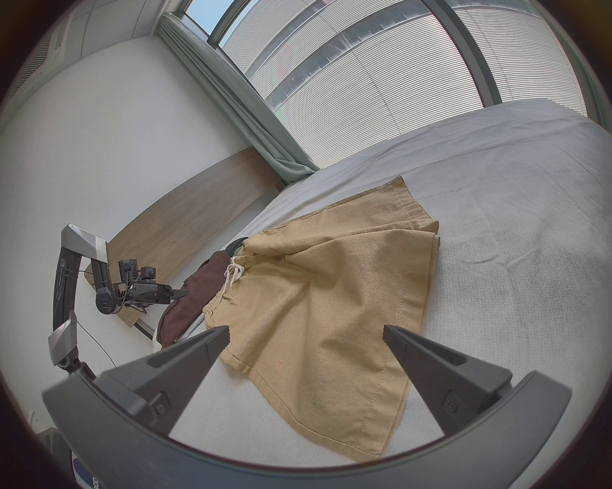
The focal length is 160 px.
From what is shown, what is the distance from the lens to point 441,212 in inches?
7.41

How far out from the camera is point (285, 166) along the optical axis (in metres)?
1.19

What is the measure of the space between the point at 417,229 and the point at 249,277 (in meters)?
0.35

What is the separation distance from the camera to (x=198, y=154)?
0.95m

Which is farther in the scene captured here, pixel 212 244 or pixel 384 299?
pixel 212 244

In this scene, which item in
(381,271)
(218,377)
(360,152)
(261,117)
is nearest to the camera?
(381,271)

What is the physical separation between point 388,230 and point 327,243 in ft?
0.25

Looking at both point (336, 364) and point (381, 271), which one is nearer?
point (336, 364)

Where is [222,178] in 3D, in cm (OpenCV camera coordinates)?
(-57.9, -46.3, 103.8)

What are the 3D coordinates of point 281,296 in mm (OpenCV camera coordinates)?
(-36, 77, 241)

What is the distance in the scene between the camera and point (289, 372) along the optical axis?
15.3cm

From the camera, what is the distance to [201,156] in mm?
973

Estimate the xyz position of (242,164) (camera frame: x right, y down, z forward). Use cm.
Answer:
(-48.5, -62.9, 116.5)

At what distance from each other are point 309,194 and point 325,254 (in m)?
0.54

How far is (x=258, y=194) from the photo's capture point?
122.1cm

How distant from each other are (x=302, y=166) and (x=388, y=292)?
1216mm

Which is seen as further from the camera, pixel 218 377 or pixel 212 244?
pixel 212 244

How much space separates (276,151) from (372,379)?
4.459 ft

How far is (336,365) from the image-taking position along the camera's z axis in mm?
115

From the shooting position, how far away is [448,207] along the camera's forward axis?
18.6 centimetres

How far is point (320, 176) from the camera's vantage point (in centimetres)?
95.3

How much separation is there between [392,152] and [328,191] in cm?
30.6

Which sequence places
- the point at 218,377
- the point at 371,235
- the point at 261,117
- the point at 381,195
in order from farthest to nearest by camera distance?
the point at 261,117 > the point at 381,195 > the point at 218,377 > the point at 371,235
